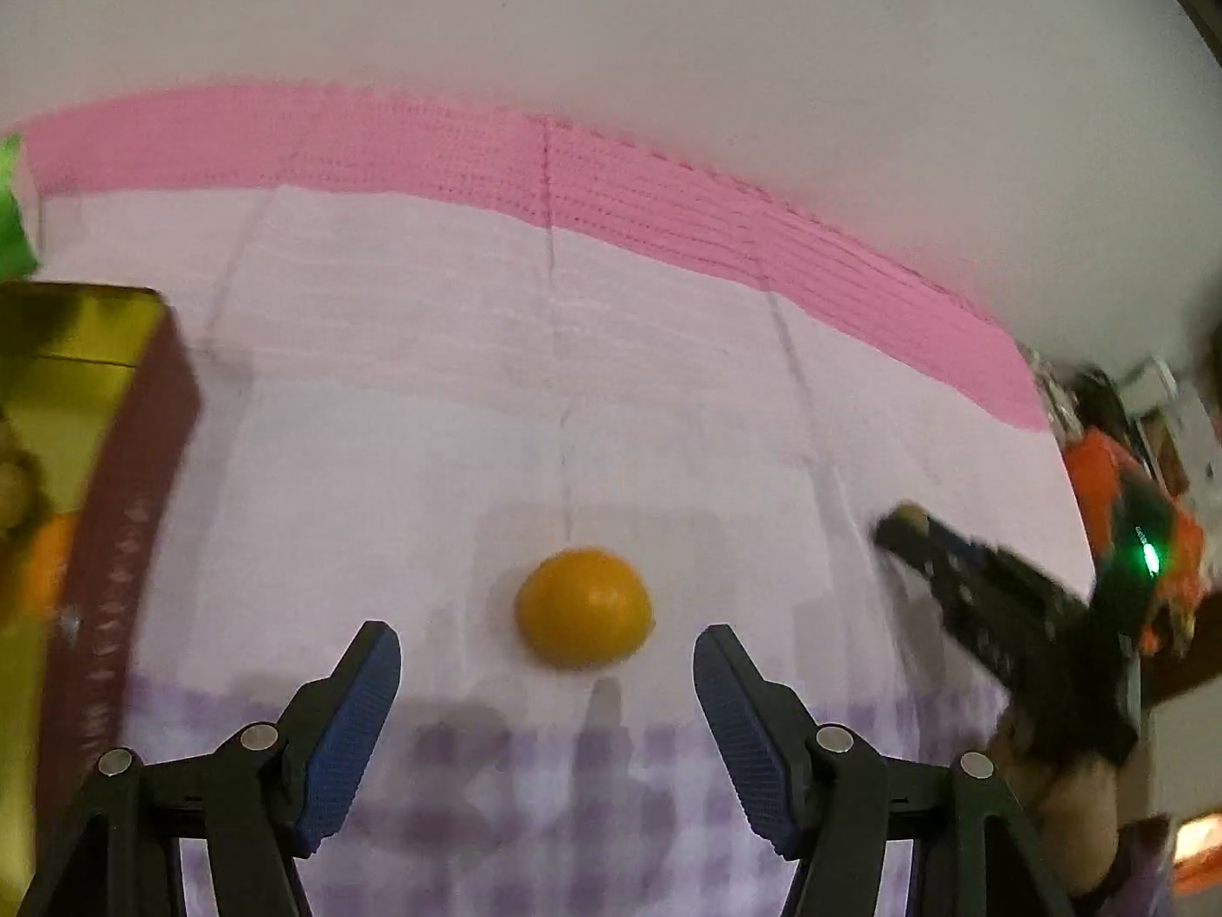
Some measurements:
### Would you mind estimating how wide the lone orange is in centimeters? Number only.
4.3

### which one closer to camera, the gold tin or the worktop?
gold tin

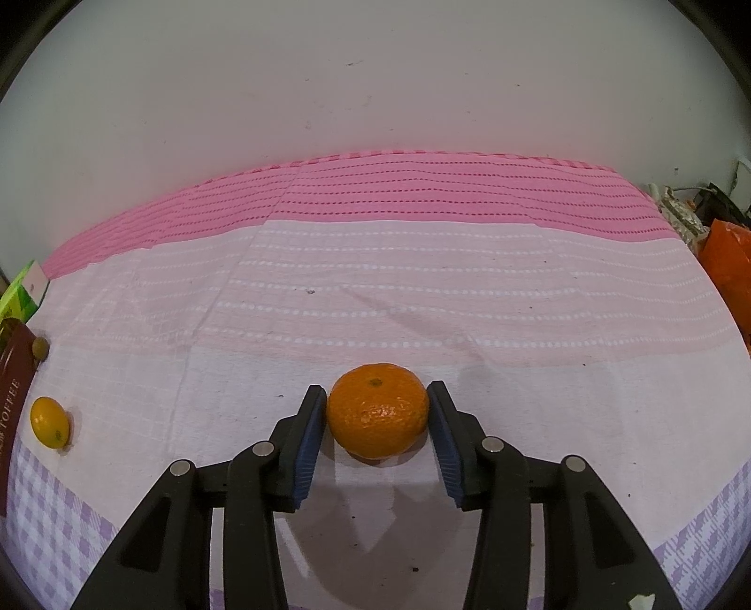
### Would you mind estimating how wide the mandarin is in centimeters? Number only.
3.8

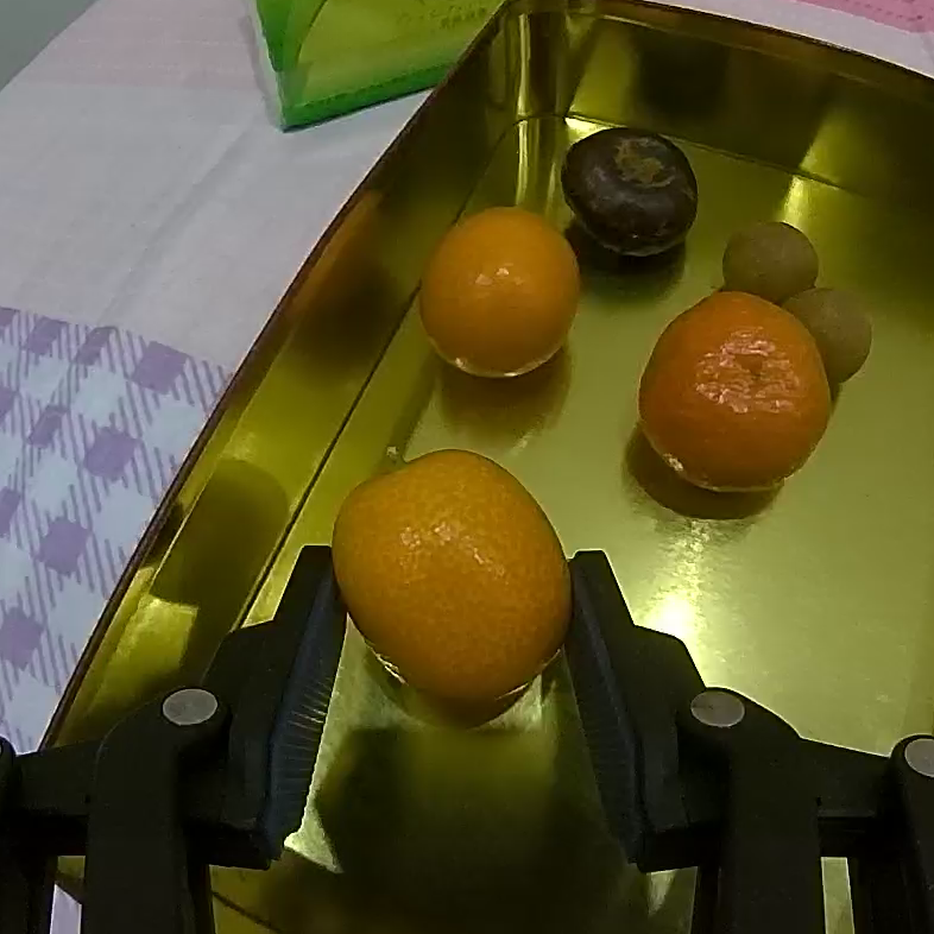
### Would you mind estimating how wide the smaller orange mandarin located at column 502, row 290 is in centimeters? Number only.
3.4

